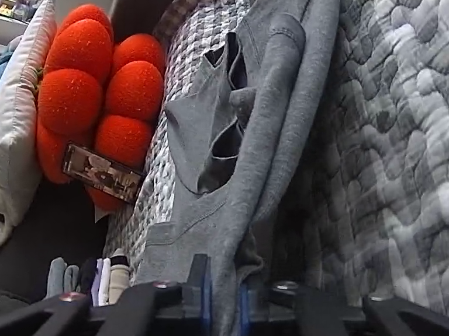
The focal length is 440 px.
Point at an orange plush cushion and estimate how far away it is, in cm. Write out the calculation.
Position in the image: (134, 90)
Edge pixels: (129, 117), (142, 60)
Size in the image = sqrt((142 - 129)^2 + (117 - 60)^2) = 58 px
True size ≈ 11.0 cm
Distance from the camera = focal length * true size / size in the image = 440 * 11.0 / 58 = 83.4 cm
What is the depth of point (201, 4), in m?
0.81
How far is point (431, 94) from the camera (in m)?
0.18
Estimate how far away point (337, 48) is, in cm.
26.2
